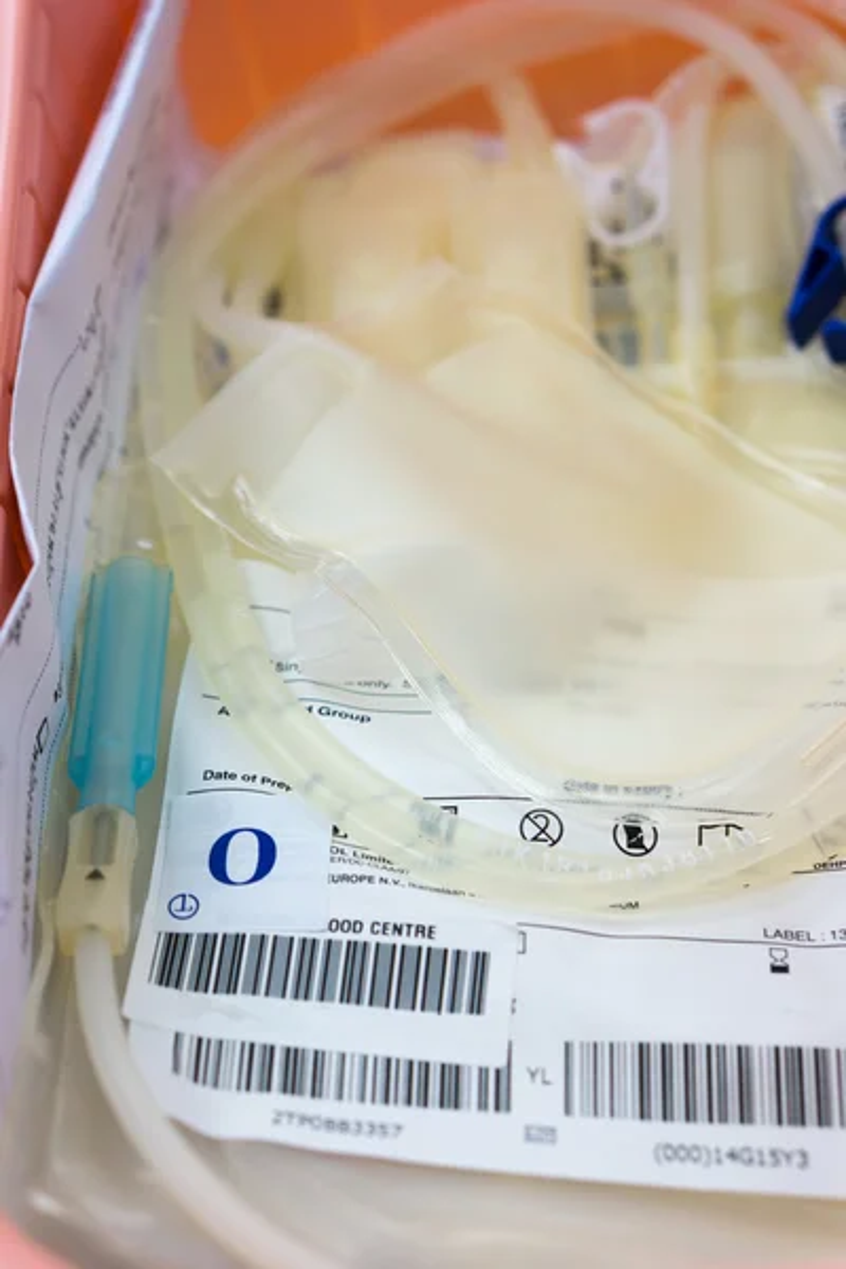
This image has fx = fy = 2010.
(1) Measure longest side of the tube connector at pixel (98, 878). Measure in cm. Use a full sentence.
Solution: In the real world, the longest dimension of the tube connector at pixel (98, 878) is about 2.0 centimetres.
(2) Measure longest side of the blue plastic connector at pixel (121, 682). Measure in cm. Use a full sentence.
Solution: In the real world, the longest dimension of the blue plastic connector at pixel (121, 682) is about 3.4 centimetres.
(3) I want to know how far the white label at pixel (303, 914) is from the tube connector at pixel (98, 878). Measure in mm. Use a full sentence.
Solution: The 3D distance between the white label at pixel (303, 914) and the tube connector at pixel (98, 878) comes to 27 millimetres.
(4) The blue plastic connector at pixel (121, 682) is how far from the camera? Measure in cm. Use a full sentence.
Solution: From where the picture was taken, the blue plastic connector at pixel (121, 682) is about 27.4 centimetres away.
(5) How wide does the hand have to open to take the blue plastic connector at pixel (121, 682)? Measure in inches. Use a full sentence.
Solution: Width-wise, the blue plastic connector at pixel (121, 682) comes in at 0.4 inches.
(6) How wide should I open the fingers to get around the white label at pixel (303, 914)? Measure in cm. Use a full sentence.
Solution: The real-world width of the white label at pixel (303, 914) is close to 5.0 centimetres.
